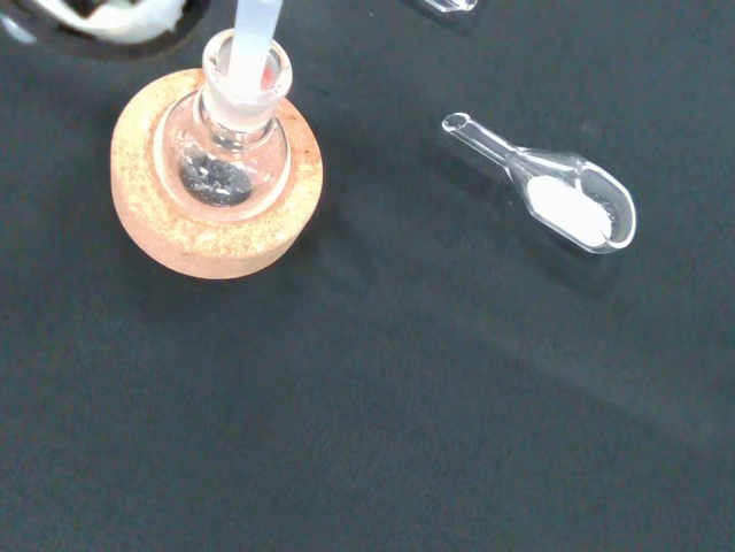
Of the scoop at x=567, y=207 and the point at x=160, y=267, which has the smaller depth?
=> the point at x=160, y=267
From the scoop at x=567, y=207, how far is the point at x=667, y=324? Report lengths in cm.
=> ~7.9 centimeters
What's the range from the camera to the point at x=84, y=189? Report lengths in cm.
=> ~27.6 centimeters
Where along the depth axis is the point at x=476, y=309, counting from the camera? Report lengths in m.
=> ~0.320 meters
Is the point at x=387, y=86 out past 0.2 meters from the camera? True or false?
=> true
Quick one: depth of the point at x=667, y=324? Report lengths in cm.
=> ~35.6 centimeters
